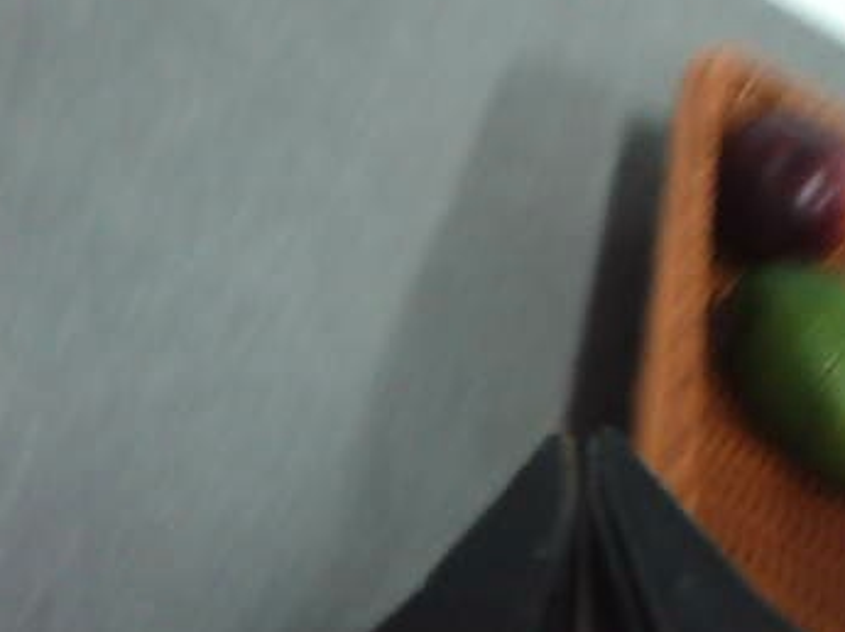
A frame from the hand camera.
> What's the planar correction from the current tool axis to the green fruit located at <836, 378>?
right by 7.6 cm and down by 10.0 cm
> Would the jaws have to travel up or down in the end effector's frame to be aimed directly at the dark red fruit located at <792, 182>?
down
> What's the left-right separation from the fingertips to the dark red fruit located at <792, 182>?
right by 7.6 cm
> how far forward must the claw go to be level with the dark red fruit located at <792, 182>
about 28.4 cm
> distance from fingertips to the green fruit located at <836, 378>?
about 23.2 cm
